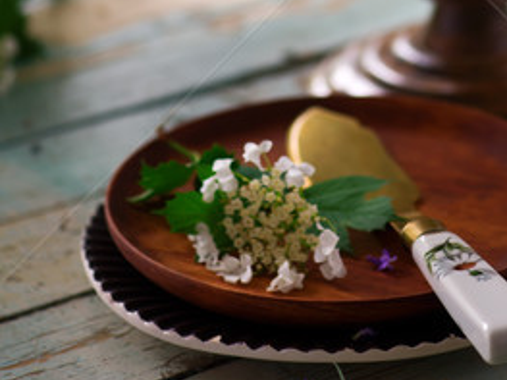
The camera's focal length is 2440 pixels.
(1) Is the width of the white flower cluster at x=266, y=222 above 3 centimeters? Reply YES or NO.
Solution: YES
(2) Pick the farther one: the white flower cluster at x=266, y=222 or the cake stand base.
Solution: the cake stand base
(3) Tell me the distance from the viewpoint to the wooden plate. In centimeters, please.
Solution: 99.0 centimeters
